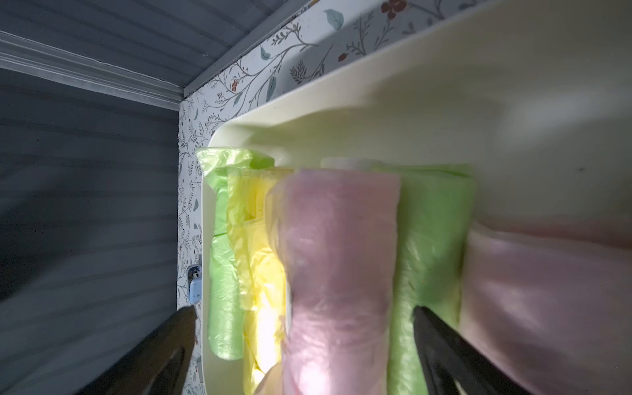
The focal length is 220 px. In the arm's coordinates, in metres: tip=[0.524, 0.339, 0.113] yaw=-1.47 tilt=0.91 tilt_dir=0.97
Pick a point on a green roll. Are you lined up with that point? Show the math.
Green roll: at (437, 188)
Spot straight below the gripper: (307, 320)
Error right in the picture ≈ 0.041 m
Error up in the picture ≈ 0.052 m
Picture right, in the arm's axes = (cos(yaw), sin(yaw)) = (cos(-1.47), sin(-1.47)) = (0.101, -0.995)
Picture up, in the arm's axes = (-sin(yaw), cos(yaw)) = (0.995, 0.101)
Move = error right · picture right + error up · picture up = 0.041 · (0.101, -0.995) + 0.052 · (0.995, 0.101) = (0.056, -0.036) m
New position = tip + move = (0.524, 0.339) + (0.056, -0.036) = (0.580, 0.303) m
Distance to move = √(0.056² + (-0.036)²) = 0.067 m
Lined up (within 0.02 m)? 0.067 ≥ 0.02, so no
